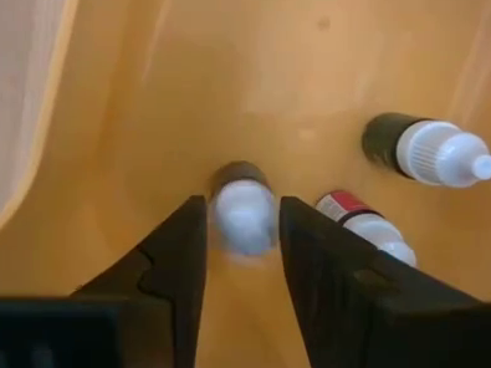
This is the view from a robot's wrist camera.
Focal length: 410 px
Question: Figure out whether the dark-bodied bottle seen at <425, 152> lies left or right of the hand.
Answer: right

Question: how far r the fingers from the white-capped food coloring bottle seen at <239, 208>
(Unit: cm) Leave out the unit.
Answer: 1.0

